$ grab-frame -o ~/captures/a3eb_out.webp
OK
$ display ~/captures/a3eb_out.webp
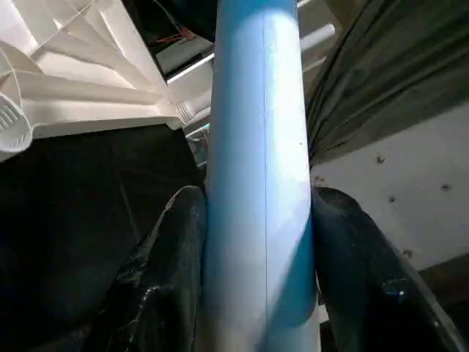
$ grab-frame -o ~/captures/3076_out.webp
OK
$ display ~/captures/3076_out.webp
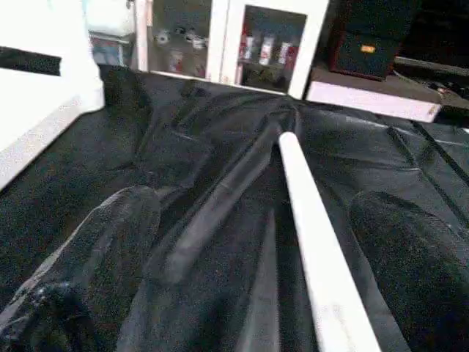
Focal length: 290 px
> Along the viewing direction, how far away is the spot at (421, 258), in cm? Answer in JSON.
{"answer_cm": 6.3}
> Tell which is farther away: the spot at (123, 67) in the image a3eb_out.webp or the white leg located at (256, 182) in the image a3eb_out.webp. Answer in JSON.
{"answer": "spot at (123, 67) in the image a3eb_out.webp"}
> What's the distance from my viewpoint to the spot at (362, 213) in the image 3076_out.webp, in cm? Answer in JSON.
{"answer_cm": 8.4}
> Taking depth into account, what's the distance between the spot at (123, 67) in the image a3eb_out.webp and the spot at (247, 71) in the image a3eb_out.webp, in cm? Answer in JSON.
{"answer_cm": 46.1}
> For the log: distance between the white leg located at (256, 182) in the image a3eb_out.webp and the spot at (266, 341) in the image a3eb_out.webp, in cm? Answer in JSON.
{"answer_cm": 4.6}
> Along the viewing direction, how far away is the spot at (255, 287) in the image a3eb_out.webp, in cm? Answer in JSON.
{"answer_cm": 8.3}
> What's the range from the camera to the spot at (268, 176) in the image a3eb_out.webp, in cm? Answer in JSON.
{"answer_cm": 9.3}
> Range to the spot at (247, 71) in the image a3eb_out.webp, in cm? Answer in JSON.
{"answer_cm": 10.6}
